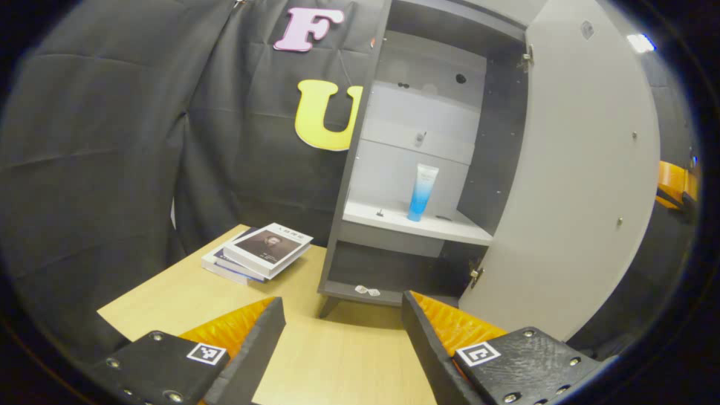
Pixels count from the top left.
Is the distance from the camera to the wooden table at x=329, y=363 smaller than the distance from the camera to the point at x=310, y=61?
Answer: yep
